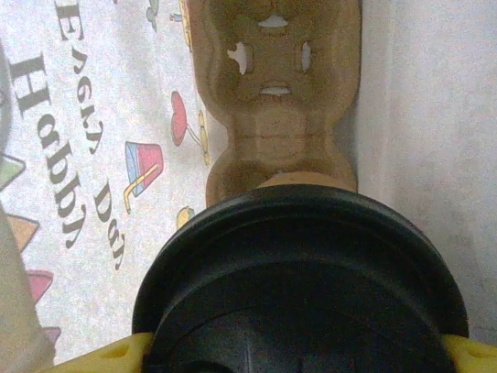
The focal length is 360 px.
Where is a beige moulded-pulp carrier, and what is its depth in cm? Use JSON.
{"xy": [275, 101], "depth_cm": 24.9}
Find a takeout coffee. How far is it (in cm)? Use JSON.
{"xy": [297, 321], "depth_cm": 7.4}
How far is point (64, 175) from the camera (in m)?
0.10
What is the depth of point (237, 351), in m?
0.08
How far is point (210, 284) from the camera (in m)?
0.07
